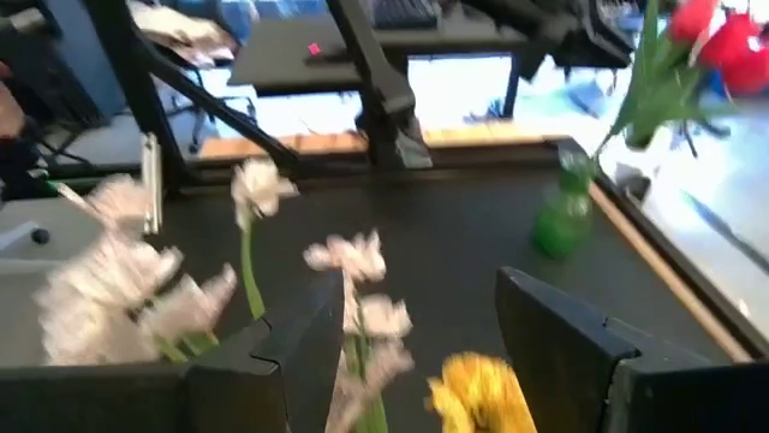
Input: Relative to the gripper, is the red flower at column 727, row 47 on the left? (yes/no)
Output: no
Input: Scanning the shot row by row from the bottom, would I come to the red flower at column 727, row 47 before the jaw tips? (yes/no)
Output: no
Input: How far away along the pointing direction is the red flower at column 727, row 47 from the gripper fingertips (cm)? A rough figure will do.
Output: 27
